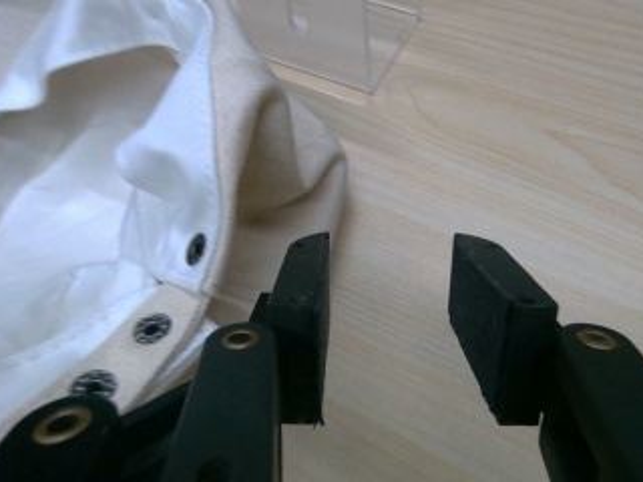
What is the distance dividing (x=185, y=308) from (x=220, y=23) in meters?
0.089

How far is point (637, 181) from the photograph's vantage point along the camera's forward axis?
0.178 m

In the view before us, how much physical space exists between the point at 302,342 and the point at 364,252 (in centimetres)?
11.2

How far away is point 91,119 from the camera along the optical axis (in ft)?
0.693

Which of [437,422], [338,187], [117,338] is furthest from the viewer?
[338,187]

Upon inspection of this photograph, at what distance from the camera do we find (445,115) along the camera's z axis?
0.207 m

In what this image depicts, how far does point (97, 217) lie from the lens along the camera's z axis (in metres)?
0.201

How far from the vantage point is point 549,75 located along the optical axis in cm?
20.8

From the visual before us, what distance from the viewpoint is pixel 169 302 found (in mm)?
120

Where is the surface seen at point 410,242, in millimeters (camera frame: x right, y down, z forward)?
(38, 0, 183)

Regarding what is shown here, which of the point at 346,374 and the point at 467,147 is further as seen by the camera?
the point at 467,147

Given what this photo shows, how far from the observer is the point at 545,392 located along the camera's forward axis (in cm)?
7.3

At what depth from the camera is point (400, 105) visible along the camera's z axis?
0.213 m

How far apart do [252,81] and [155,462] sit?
100 mm

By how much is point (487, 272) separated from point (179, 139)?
0.284ft

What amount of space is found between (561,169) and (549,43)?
77mm

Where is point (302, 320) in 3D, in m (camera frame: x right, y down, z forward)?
(-0.003, 0.013, 0.075)

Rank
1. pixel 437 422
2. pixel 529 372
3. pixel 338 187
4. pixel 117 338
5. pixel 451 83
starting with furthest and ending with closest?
pixel 451 83 > pixel 338 187 > pixel 437 422 > pixel 117 338 > pixel 529 372

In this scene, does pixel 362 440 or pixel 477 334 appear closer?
pixel 477 334

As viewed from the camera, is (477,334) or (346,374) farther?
(346,374)

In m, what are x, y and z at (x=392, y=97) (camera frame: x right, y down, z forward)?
(0.036, -0.072, 0.216)

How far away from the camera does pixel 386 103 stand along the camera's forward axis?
21.5 cm

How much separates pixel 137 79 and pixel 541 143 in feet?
0.605
